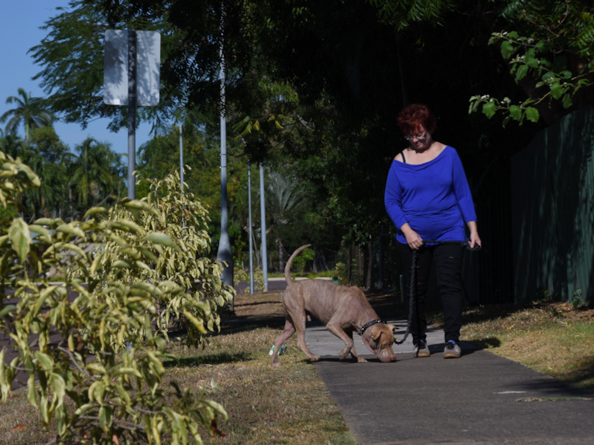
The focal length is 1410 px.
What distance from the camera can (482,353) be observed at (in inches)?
493

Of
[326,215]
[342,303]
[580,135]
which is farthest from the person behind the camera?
[326,215]

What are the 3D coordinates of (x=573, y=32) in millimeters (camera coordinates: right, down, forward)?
(2429, -1667, 12423)

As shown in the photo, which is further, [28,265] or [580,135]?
[580,135]

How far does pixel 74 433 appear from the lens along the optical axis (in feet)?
16.8

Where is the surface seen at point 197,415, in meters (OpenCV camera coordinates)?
(-0.31, 0.60, 4.37)

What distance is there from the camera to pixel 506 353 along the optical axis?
12.4m

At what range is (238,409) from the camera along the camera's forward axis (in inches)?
327

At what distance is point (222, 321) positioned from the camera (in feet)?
91.5

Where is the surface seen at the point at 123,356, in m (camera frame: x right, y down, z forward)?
(-0.54, 0.42, 4.41)

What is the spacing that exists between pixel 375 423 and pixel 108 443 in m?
2.65

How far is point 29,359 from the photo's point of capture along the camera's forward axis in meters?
4.27

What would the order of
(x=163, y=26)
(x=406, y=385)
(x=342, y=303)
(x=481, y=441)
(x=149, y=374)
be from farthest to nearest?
(x=163, y=26), (x=342, y=303), (x=406, y=385), (x=481, y=441), (x=149, y=374)

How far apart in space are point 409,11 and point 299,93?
12.1m

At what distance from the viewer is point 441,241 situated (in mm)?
12157

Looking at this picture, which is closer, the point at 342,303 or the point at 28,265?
the point at 28,265

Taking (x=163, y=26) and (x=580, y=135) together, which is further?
(x=163, y=26)

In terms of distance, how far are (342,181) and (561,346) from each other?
1172 inches

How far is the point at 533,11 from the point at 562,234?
480cm

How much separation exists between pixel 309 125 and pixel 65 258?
36580 millimetres

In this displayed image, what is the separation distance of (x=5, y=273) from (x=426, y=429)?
2.84 meters

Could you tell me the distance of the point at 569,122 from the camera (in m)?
16.3

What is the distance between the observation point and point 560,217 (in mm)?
17032
